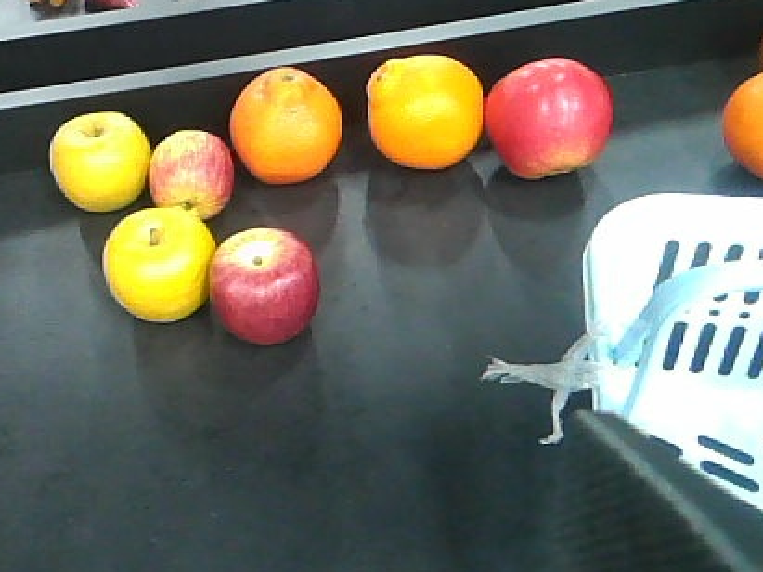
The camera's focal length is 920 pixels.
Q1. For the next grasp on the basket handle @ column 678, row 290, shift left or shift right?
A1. Pretty sure it's right.

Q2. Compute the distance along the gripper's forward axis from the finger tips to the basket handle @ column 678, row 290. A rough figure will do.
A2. 0.23 m or so.

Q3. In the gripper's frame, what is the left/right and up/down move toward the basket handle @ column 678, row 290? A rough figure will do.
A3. It's 0.17 m right and 0.08 m down in the gripper's frame.

